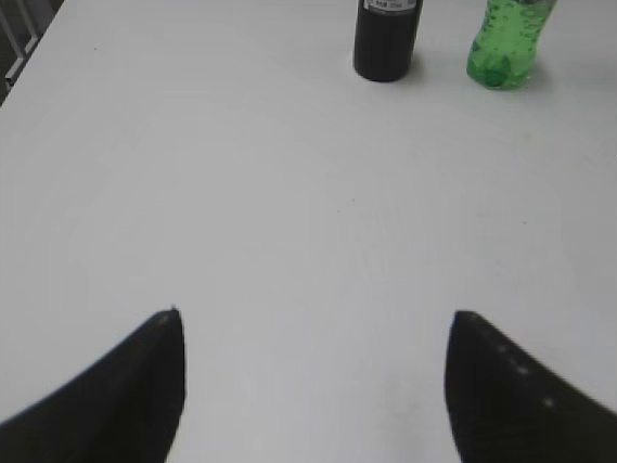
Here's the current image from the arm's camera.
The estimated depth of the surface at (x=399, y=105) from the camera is 51cm.
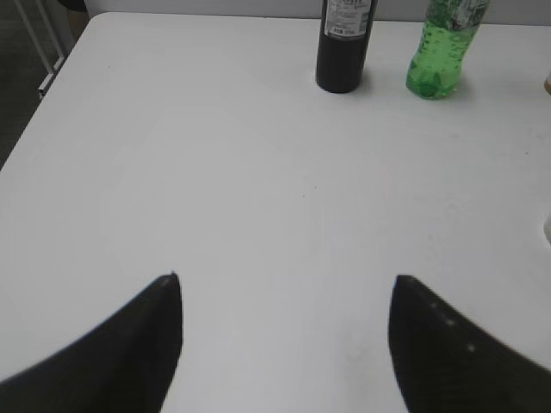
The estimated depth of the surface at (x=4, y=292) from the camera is 35cm.
